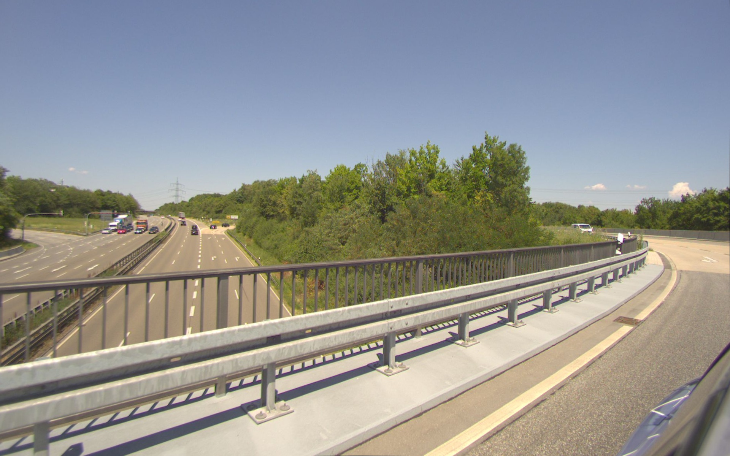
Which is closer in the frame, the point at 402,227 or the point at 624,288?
the point at 624,288

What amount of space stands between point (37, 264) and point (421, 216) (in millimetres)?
51498

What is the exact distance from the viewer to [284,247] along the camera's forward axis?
59.2 m

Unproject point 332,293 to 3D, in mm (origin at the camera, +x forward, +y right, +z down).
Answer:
(35994, -2645, 6401)

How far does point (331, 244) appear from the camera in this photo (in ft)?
141

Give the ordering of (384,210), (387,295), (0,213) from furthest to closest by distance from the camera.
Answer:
(0,213) → (384,210) → (387,295)

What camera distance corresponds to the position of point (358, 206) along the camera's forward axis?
47.1m

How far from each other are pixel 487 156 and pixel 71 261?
56.7 meters

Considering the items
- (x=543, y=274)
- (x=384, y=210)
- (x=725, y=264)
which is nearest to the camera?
(x=543, y=274)

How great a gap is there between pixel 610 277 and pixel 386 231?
79.8 feet

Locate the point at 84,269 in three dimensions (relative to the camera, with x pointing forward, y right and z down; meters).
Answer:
(46.83, -34.25, 5.47)

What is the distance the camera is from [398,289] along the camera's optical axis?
28.5 metres

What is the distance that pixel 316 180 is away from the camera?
72347mm

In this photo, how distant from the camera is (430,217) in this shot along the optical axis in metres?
33.0

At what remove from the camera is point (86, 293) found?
30516 millimetres

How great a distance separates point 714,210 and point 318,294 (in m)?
62.5

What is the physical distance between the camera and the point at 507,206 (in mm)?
29816

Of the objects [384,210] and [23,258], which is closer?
[384,210]

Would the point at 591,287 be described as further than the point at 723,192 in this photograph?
No

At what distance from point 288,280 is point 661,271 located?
37660 mm

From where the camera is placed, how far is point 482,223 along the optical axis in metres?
27.0

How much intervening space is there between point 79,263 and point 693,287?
6224 centimetres

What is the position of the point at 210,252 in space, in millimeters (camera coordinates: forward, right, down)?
(68773, -27334, 4971)
